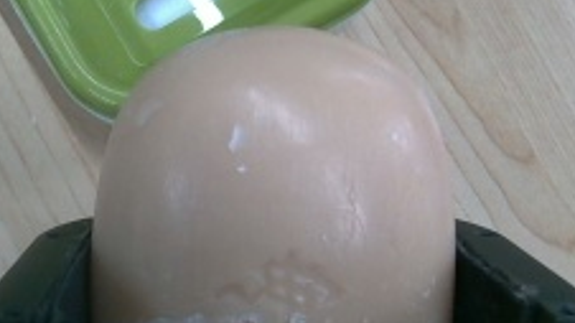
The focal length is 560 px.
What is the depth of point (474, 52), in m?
0.176
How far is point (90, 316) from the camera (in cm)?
8.7
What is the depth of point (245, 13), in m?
0.165
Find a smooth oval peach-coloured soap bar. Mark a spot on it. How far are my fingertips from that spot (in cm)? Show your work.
Where the fingertips would meet: at (276, 273), depth ≈ 11.2 cm
Smooth oval peach-coloured soap bar: at (273, 242), depth ≈ 7.4 cm
Ahead = object depth − fingertip depth = 7.4 − 11.2 = -3.8 cm
Right of the fingertips ≈ -0.3 cm
Down from the fingertips ≈ -0.6 cm
Total distance = √(ahead² + right² + down²) = √((-3.8)² + (-0.3)² + (-0.6)²) = 3.9 cm
